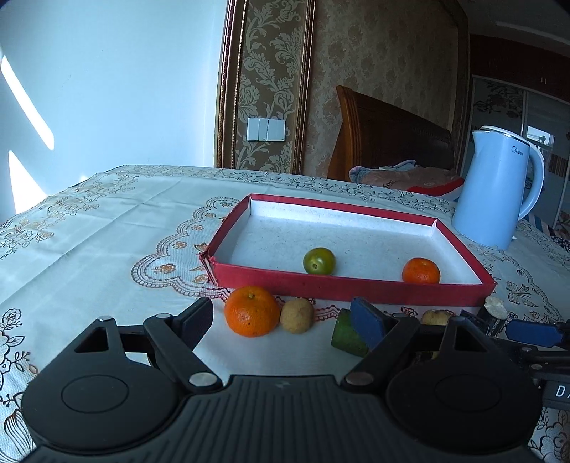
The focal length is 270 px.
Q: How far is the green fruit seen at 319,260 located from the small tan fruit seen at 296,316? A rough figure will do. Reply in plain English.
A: Straight-line distance, the green fruit seen at 319,260 to the small tan fruit seen at 296,316: 8cm.
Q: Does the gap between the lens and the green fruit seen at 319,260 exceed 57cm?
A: no
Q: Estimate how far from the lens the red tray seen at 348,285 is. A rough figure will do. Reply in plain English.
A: From where the picture was taken, the red tray seen at 348,285 is about 24cm away.
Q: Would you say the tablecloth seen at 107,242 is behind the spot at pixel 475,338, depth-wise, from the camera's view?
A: yes
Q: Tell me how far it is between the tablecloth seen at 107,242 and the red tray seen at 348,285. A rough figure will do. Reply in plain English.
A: A straight line from the tablecloth seen at 107,242 to the red tray seen at 348,285 would be 30cm long.
